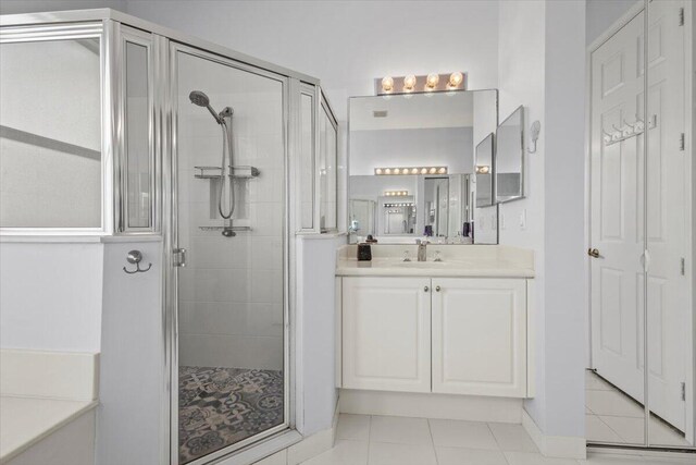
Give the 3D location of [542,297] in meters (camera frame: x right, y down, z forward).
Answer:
(1.00, 0.34, 1.83)

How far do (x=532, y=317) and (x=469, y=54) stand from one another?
1914 millimetres

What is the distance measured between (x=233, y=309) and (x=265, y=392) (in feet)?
1.49

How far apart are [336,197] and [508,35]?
5.27 feet

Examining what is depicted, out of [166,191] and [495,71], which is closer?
[166,191]

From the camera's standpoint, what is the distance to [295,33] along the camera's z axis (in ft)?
9.08

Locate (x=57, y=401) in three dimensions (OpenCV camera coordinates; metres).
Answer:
(-1.03, 0.60, 1.26)

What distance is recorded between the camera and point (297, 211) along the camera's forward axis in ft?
5.99

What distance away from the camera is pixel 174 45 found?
1.48 m

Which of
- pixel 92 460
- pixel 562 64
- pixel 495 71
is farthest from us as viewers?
pixel 495 71

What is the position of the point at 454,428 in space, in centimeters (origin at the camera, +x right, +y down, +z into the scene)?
(62, 114, 207)

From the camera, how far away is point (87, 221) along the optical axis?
1360 mm

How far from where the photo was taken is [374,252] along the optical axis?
269 centimetres

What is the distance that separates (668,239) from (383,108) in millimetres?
1908

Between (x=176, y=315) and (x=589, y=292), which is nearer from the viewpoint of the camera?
(x=176, y=315)

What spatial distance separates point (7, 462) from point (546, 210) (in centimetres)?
222

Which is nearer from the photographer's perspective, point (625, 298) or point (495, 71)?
point (625, 298)

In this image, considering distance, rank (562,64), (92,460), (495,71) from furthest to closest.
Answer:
(495,71) → (562,64) → (92,460)

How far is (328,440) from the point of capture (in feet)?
6.12

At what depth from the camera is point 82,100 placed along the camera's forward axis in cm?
137

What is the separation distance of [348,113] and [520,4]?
1276 mm

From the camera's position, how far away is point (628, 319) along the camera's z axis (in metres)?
2.02

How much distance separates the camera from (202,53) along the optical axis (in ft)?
5.16
